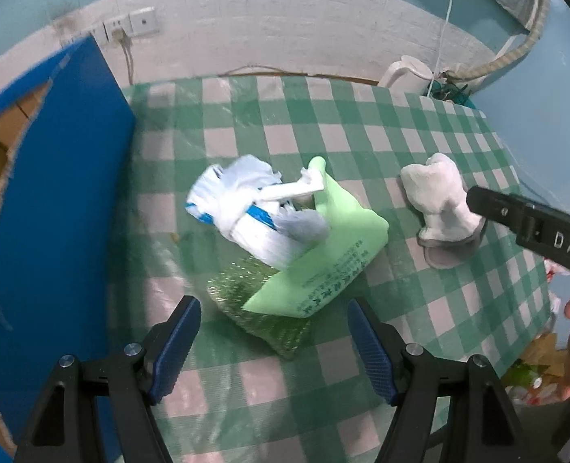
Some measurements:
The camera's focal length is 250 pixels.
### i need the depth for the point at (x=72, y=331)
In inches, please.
4 in

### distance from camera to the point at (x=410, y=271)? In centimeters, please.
22 cm

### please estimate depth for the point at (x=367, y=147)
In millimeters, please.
257 mm

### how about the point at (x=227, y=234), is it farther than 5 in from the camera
yes

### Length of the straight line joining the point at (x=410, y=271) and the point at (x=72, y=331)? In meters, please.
0.28 m

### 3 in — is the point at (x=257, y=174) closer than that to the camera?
no

